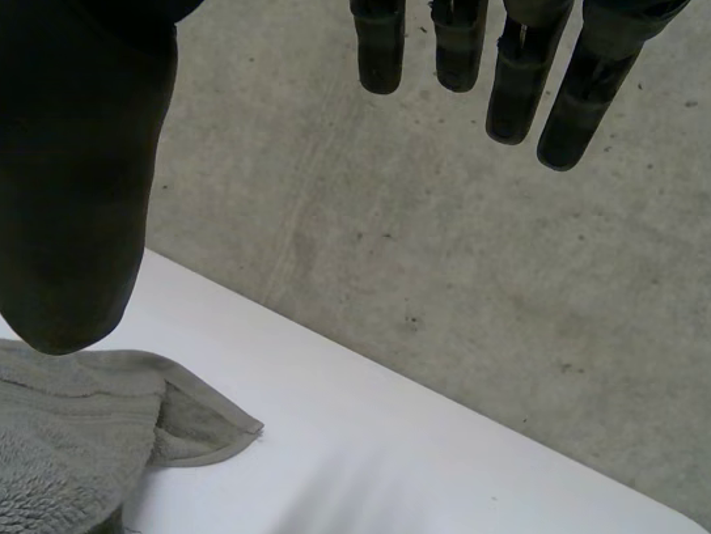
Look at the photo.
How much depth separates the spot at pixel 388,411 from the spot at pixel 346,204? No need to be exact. approximately 5 inches
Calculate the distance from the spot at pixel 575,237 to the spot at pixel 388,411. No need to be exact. approximately 12 inches
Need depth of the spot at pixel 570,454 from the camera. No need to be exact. approximately 26 inches
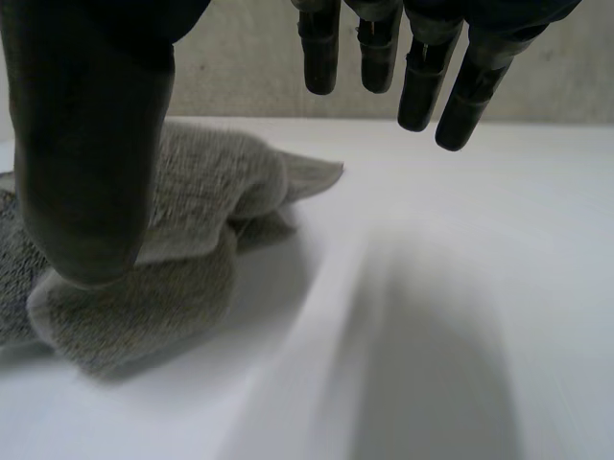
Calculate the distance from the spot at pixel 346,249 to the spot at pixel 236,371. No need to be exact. approximately 6 inches
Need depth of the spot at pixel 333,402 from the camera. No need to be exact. approximately 8 inches
